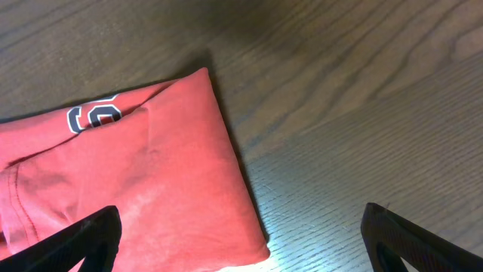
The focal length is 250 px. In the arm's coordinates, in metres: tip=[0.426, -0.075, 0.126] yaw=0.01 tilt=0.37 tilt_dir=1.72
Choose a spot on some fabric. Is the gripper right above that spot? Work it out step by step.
Fabric: pixel (149, 163)
Where the gripper would land: (247, 163)
Error right in the image ≈ -0.078 m
Error up in the image ≈ 0.004 m
Image right, in the arm's axes = (cos(yaw), sin(yaw)) = (cos(0.01), sin(0.01)) = (1.000, 0.010)
Image up, in the arm's axes = (-sin(yaw), cos(yaw)) = (-0.010, 1.000)
Move = error right × image right + error up × image up = -0.078 × (1.000, 0.010) + 0.004 × (-0.010, 1.000) = (-0.078, 0.003) m
New position = tip + move = (0.426, -0.075) + (-0.078, 0.003) = (0.348, -0.072) m
Length of the move = √((-0.078)² + 0.003²) = 0.078 m
Lined up (within 0.02 m)? 0.078 ≥ 0.02, so no
